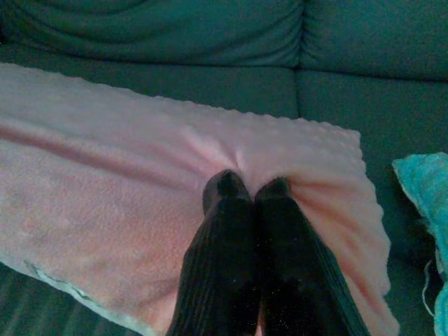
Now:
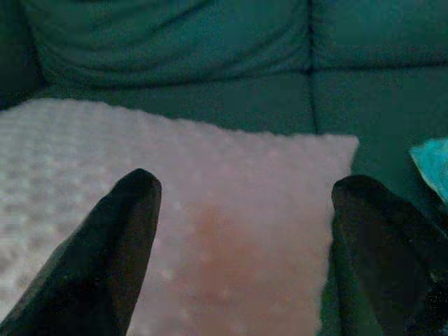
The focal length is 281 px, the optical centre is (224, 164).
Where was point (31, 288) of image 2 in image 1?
on the gripper
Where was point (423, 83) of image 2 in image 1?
[405, 96]
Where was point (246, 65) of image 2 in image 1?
[235, 53]
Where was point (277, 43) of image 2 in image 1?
[269, 34]
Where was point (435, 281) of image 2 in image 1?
on the gripper
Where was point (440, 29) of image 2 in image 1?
[425, 46]
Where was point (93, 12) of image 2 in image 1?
out of view
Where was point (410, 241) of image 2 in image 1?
on the gripper
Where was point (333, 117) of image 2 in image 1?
[319, 119]
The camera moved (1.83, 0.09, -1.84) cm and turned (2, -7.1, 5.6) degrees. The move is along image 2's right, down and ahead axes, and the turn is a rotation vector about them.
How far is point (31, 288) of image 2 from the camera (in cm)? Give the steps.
Match in image 1: it moves with the camera, so can't triangulate
Estimated depth ~ 5.7 cm
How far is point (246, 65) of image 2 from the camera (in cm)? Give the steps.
Match in image 1: (235, 53)
Lens distortion: small
Corrected for the turn = (235, 53) rotated by (-2, 7.1, -5.6) degrees = (259, 61)
Disparity in x = 259 - 246 = 13 px
Pixels from centre = 259 - 224 = 35 px
Depth = (focal length * move right - pixels from centre * move ahead) / disparity = (281 * 1.83 - 35 * (-1.84)) / 13 = (514.23 - (-64.4)) / 13 = 578.63 / 13 = 44.5 cm
